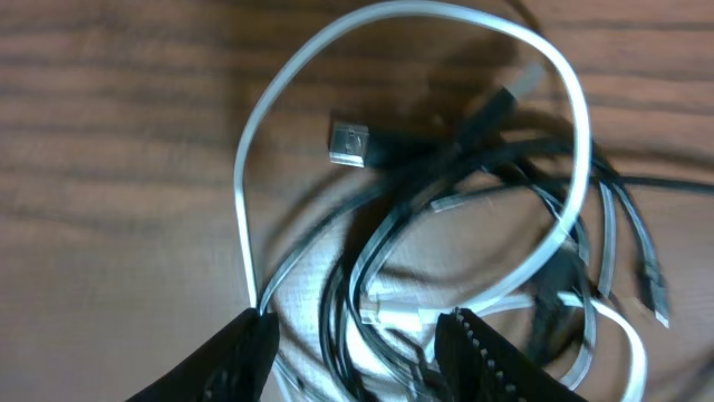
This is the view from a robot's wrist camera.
### Which lies at the greater depth: pixel (46,65) or pixel (522,258)? Tell me briefly.
Pixel (522,258), I'd say.

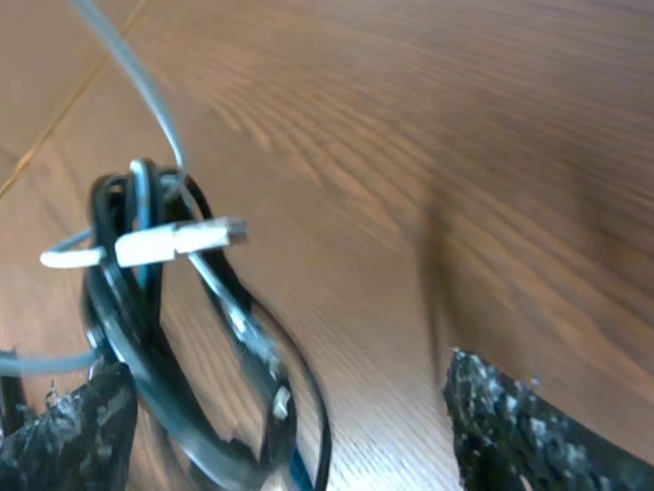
### Which lies at the greater depth: pixel (463,382) or pixel (304,205)? Tell me briefly.
Pixel (304,205), I'd say.

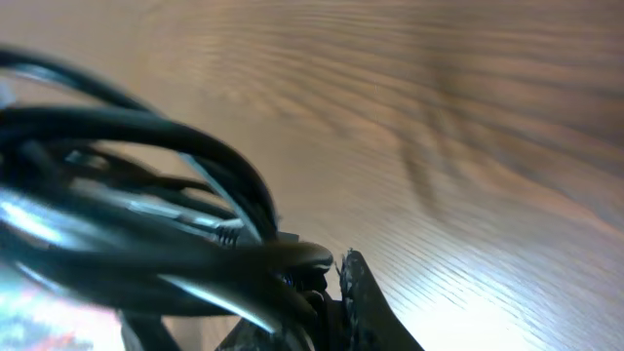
### Which lies at the greater depth: pixel (347,91) or pixel (180,294)? Tell me briefly.
Pixel (347,91), I'd say.

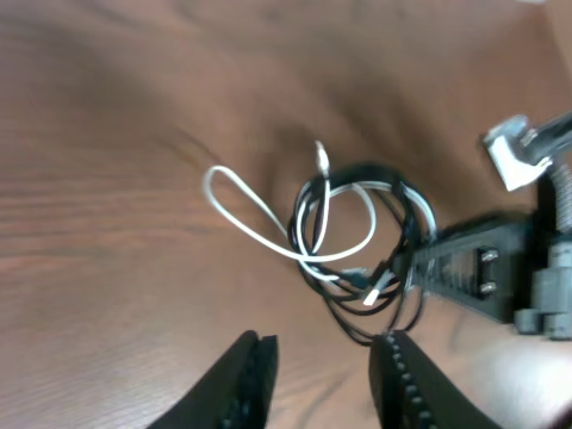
### Which lies at the greater depth: pixel (437,19) or pixel (105,356)? Tell me briefly.
Pixel (437,19), I'd say.

